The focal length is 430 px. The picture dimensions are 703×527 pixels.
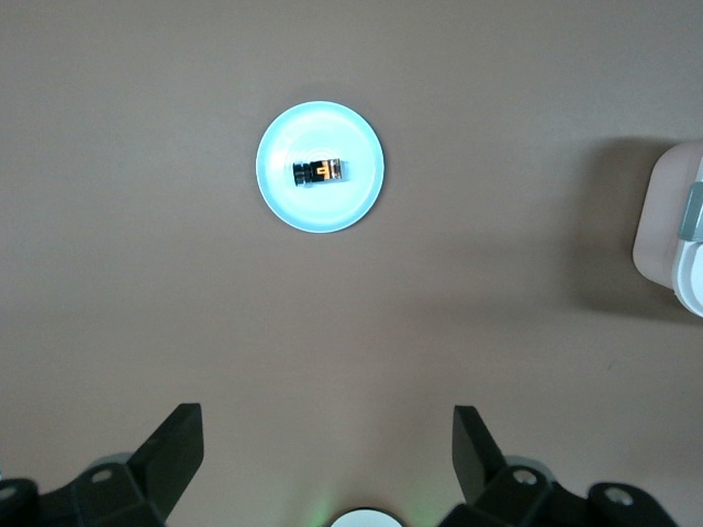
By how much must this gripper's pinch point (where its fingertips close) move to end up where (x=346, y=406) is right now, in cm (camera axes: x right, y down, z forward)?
(-0.3, 16.4, 53.1)

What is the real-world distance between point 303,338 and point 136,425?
1.099 feet

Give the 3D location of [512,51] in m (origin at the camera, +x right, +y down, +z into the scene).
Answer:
(0.219, -0.302, 0.586)

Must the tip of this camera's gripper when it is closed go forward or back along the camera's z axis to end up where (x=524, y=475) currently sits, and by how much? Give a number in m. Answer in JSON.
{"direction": "back", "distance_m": 0.060}

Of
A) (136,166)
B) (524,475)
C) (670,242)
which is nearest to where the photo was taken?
(524,475)

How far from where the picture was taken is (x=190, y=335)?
2.259 ft

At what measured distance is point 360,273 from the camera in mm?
655

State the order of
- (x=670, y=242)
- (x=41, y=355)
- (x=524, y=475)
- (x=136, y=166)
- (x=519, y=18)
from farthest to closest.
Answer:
(x=41, y=355), (x=136, y=166), (x=519, y=18), (x=670, y=242), (x=524, y=475)

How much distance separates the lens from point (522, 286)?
644mm

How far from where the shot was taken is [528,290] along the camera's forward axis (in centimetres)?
64.5

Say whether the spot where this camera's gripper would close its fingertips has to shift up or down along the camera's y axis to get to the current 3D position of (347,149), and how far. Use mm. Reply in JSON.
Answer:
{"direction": "up", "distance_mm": 233}

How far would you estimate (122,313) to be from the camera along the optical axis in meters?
0.688

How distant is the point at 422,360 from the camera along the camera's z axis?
0.674m

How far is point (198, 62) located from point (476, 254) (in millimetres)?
495

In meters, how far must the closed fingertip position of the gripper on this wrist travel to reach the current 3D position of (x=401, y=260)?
0.496

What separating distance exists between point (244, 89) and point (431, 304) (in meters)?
0.423

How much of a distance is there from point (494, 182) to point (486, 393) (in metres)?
0.330

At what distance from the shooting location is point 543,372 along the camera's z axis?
2.187 feet

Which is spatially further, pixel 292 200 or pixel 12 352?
pixel 12 352

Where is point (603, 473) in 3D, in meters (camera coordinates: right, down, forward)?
(0.408, 0.337, 0.692)

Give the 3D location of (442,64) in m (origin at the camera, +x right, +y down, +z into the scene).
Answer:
(0.122, -0.287, 0.595)

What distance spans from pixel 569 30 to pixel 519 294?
37.6 cm

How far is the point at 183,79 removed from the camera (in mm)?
618

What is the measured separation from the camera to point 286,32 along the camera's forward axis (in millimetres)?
599

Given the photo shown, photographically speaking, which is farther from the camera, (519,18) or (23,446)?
(23,446)

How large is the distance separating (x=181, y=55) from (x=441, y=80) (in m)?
0.375

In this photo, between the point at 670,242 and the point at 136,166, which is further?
the point at 136,166
